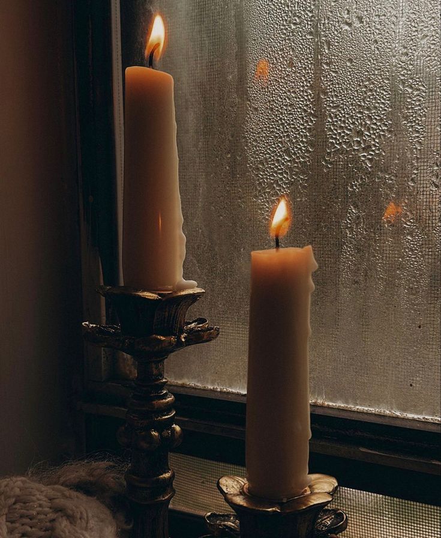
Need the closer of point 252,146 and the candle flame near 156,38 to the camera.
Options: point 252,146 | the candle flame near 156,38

the candle flame near 156,38

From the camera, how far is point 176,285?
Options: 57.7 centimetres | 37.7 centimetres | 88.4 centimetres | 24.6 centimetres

37.7 centimetres

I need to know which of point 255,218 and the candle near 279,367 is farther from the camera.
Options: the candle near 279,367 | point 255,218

point 255,218

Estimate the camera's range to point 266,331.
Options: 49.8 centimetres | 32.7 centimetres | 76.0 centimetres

32.7 centimetres

